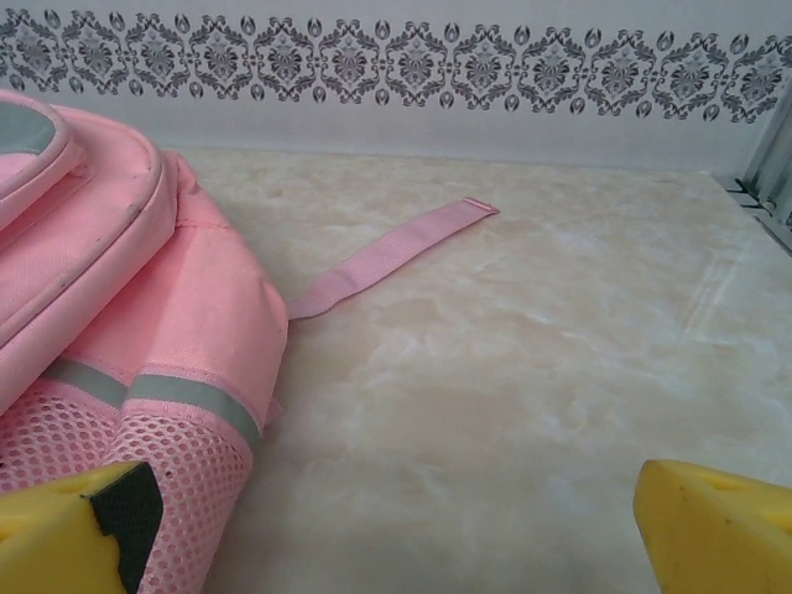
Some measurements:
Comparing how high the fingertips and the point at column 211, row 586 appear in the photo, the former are higher.
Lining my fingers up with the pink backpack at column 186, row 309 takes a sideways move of 7.9 cm left.
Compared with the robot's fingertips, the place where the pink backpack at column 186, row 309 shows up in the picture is higher.
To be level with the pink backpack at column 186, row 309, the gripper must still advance 8.9 cm.
